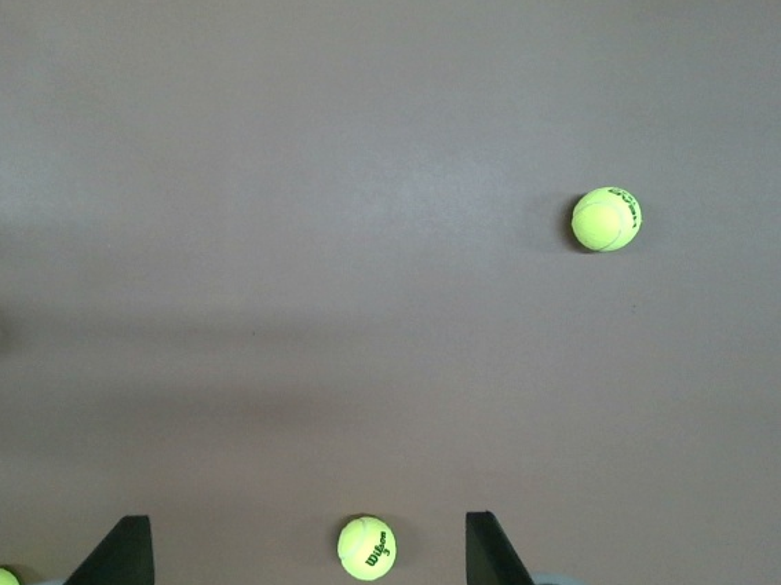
the yellow-green felt tennis ball near 367,544 grasp width	6.6 cm.
